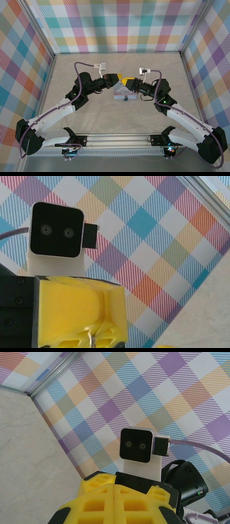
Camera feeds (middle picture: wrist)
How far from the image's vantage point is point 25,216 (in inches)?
27.15

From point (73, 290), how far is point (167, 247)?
0.727m

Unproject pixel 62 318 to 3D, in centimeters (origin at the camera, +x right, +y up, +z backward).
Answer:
(-2.5, -2.7, -9.4)

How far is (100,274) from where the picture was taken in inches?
28.79

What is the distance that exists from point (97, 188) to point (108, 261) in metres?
0.258

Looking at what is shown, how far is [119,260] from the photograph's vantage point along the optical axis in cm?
74.7

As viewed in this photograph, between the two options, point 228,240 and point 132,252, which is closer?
point 132,252

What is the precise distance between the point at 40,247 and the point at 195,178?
769 mm

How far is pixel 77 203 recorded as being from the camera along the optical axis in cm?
72.3

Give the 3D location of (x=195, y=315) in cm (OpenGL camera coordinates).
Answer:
(25.0, -16.6, -63.1)

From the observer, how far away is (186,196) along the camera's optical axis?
2.640 feet

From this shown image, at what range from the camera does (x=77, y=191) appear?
724mm

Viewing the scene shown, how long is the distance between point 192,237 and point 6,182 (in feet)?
2.250

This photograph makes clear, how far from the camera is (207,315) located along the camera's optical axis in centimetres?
59.0

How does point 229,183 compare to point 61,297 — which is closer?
point 61,297

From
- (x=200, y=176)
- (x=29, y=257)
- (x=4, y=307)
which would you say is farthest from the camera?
(x=200, y=176)

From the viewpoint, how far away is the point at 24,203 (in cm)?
69.0

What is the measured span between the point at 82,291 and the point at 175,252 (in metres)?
0.741

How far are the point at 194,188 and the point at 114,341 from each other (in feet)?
2.671

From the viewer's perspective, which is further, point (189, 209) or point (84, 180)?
point (189, 209)

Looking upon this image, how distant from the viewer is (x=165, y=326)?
0.783 m

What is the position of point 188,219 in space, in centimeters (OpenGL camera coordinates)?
(27.9, 16.0, -80.5)

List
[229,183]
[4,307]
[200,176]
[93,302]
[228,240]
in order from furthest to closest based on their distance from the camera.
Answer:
[228,240] → [200,176] → [229,183] → [4,307] → [93,302]
